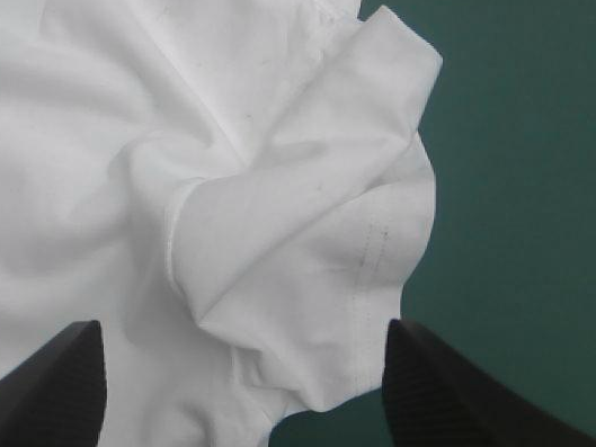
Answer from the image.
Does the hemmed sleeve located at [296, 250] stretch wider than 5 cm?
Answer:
yes
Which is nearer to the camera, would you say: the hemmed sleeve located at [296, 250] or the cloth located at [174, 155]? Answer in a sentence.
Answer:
Of the two, the hemmed sleeve located at [296, 250] and the cloth located at [174, 155], the one nearest the camera is the hemmed sleeve.
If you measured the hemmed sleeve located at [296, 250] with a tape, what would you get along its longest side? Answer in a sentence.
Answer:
In real life, the hemmed sleeve located at [296, 250] is about 16.6 cm long.
